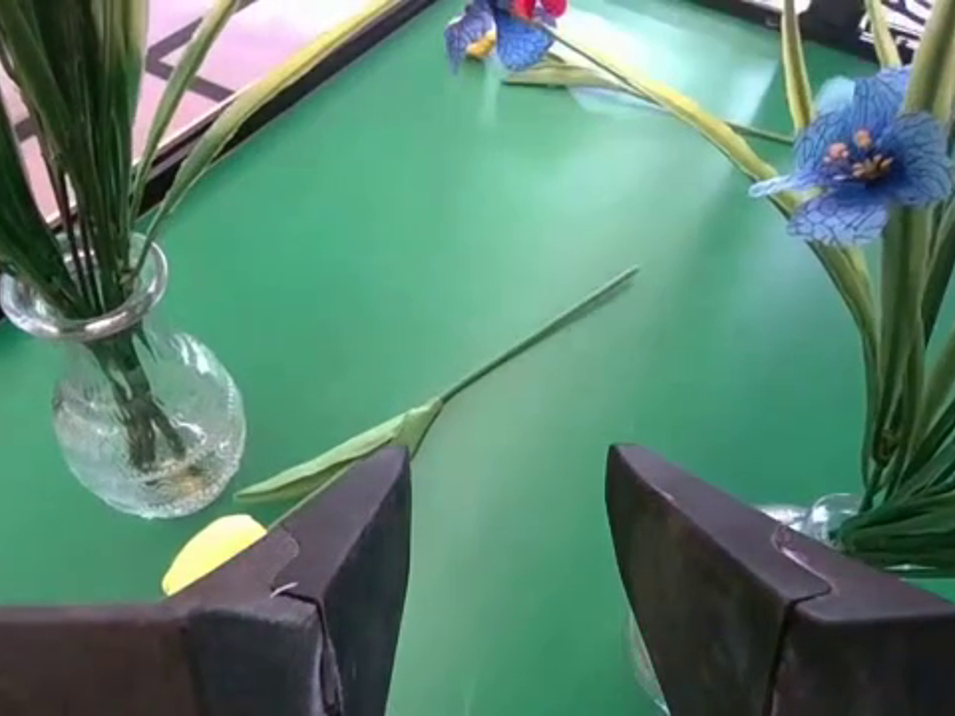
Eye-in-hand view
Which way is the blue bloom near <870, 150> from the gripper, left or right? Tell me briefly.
Right.
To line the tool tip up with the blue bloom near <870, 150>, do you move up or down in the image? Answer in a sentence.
Camera frame says up.
